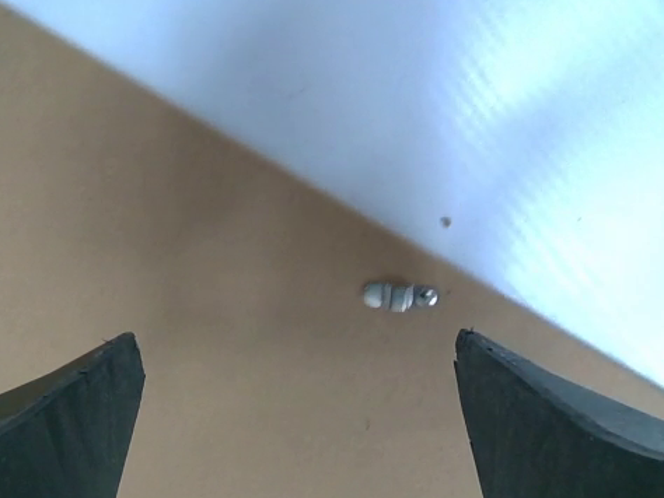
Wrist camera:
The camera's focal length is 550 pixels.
1. Along the gripper's forward direction, how far do the fingertips have left to the small metal clip seen at (391, 297)?
About 22 mm
2. Should the end effector go left or right so it's aligned with the small metal clip seen at (391, 297)?
Right
